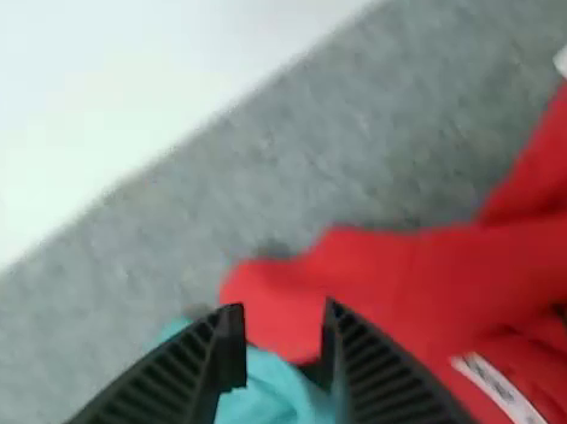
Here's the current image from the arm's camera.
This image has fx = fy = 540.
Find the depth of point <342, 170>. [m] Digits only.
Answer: 0.302
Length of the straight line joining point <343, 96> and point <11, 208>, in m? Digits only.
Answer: 0.227
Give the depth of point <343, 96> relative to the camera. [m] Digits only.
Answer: 0.317
